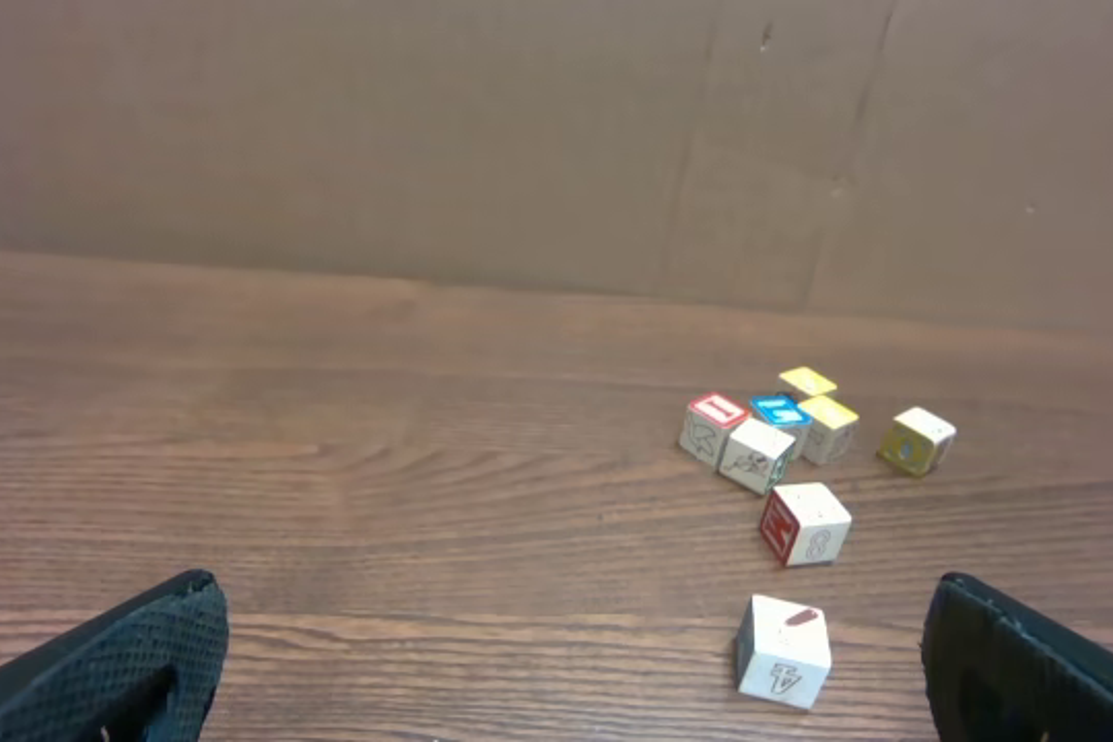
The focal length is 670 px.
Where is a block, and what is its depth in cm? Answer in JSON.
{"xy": [784, 658], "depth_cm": 26.3}
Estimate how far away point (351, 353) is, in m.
0.479
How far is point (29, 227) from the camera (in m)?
0.570
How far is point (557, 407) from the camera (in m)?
0.450
